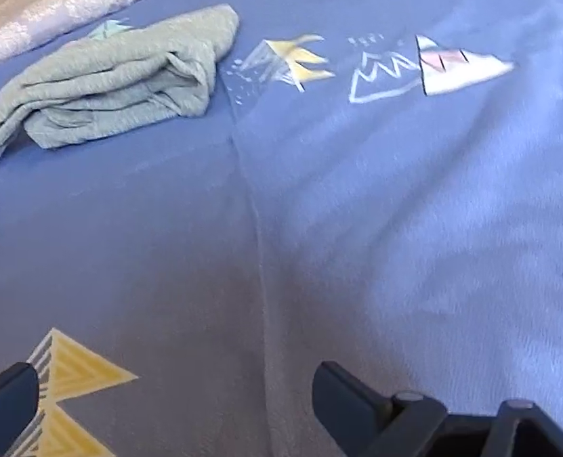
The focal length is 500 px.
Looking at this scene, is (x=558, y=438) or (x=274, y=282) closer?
(x=558, y=438)

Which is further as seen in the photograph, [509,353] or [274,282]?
[274,282]

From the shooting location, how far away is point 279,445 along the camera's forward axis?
178mm

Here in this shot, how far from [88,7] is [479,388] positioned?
89.1 centimetres

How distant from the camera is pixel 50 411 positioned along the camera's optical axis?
0.216 metres

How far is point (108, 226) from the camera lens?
1.079 feet

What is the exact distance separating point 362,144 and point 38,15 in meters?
0.764

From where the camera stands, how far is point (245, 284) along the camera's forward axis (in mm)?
257

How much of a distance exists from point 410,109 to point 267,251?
0.531 ft

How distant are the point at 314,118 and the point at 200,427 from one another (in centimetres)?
24.3

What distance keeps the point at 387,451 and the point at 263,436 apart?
12.4 centimetres

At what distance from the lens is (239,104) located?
1.372 feet

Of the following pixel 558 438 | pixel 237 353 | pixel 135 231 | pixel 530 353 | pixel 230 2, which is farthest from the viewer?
pixel 230 2

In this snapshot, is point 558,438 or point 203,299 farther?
point 203,299

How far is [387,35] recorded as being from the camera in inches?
18.08

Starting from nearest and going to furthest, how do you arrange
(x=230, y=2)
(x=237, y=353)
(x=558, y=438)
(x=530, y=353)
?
(x=558, y=438) < (x=530, y=353) < (x=237, y=353) < (x=230, y=2)

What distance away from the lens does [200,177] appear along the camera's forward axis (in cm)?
34.7

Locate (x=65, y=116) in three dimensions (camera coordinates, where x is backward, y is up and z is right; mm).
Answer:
(-425, 105, -193)

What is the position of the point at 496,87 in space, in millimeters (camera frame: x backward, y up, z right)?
(-346, 104, 164)

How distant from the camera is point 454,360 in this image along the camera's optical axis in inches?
7.70

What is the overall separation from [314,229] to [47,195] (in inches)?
9.42

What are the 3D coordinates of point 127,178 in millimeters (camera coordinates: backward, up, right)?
(-374, 39, -117)

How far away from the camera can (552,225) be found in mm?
237
